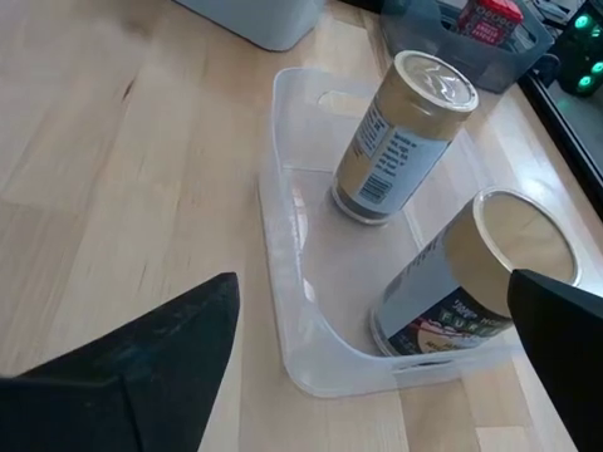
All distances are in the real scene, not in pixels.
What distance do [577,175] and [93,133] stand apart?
50.1 centimetres

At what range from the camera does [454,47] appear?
1.571 ft

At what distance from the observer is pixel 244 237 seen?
277mm

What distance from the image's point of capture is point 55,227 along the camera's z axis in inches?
9.58

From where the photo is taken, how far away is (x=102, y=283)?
0.23 metres

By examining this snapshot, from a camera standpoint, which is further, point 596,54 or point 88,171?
point 596,54

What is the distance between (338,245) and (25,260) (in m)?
0.19

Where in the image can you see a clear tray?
[308, 365]

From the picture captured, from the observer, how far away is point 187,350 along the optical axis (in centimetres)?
7.7

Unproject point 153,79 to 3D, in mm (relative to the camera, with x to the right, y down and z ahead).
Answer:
(-121, -121, 346)

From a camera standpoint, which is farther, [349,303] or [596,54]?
[596,54]

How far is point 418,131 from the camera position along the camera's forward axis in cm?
23.8

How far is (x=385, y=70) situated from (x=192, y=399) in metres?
0.47

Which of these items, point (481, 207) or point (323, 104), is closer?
point (481, 207)

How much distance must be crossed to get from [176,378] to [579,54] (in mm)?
4084

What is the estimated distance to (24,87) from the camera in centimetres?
30.1

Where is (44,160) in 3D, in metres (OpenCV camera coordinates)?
(-0.161, -0.042, 0.269)

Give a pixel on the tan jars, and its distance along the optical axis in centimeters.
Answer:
(447, 285), 18.6 centimeters

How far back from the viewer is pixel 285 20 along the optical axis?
0.40 meters
